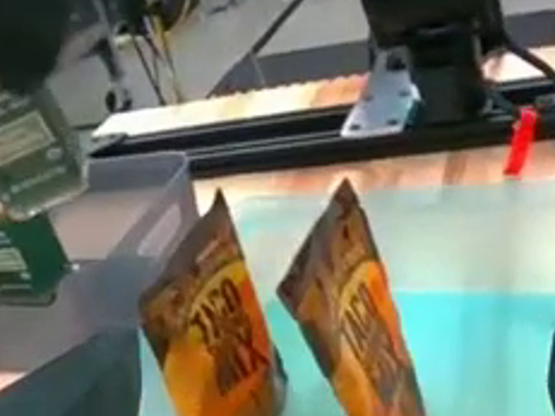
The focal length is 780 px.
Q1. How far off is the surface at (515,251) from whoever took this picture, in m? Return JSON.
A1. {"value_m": 0.430}

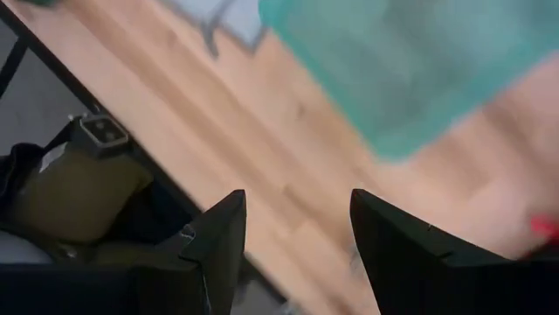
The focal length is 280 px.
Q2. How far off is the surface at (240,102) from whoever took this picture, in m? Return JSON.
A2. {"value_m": 0.334}

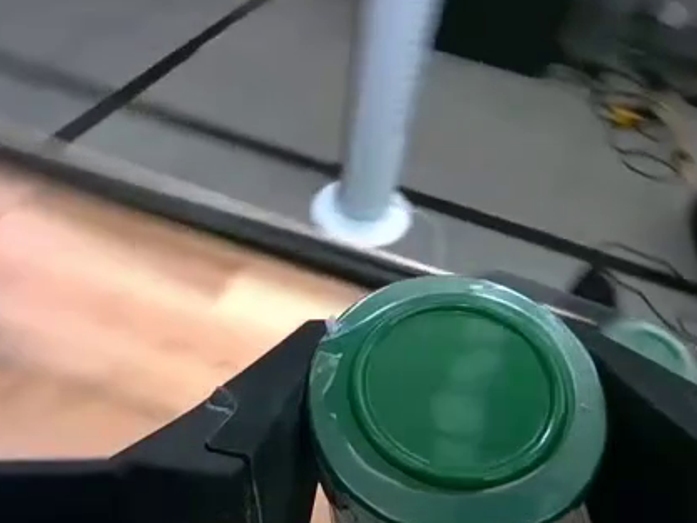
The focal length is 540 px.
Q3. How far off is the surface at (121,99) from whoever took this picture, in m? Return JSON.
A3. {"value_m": 1.994}

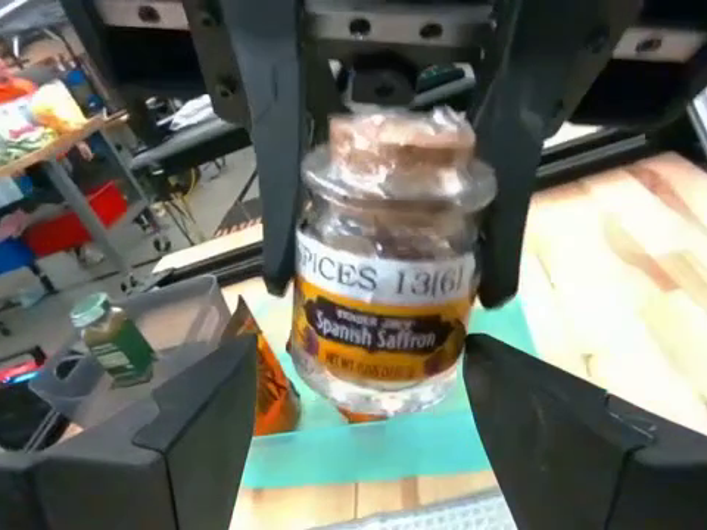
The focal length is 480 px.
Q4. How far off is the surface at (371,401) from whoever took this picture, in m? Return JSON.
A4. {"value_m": 0.099}

